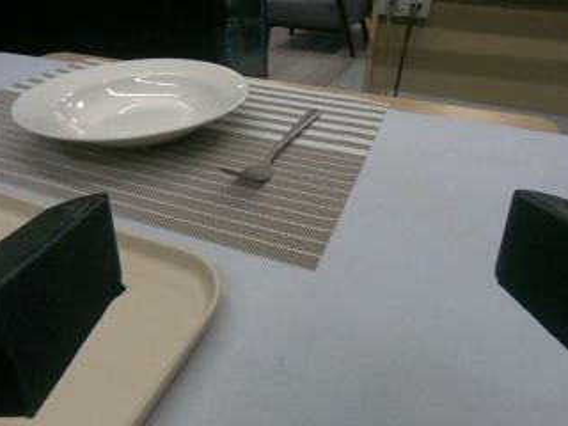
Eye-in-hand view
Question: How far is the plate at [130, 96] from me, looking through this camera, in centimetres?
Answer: 42.1

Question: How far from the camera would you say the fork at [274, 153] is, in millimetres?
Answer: 335

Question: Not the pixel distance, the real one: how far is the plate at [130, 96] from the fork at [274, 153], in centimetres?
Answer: 19.7

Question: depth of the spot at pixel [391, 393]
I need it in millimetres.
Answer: 168

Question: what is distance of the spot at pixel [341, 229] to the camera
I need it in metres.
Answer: 0.260

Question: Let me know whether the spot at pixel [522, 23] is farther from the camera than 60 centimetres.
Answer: yes

